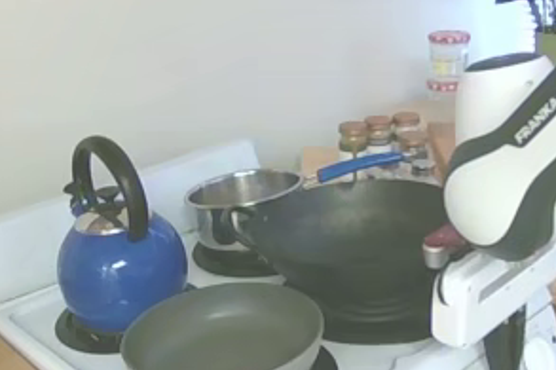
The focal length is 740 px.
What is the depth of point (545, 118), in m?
0.501
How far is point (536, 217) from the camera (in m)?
0.532
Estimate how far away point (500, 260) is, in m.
0.698
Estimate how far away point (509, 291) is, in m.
0.722
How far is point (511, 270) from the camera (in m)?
0.721
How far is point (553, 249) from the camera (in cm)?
76.3
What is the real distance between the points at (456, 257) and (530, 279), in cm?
12.0
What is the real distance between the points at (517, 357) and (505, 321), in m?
0.058
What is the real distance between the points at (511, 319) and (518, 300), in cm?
2.5
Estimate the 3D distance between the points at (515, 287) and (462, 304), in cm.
8.6
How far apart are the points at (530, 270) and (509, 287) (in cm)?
3.7
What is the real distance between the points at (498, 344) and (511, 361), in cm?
2.8
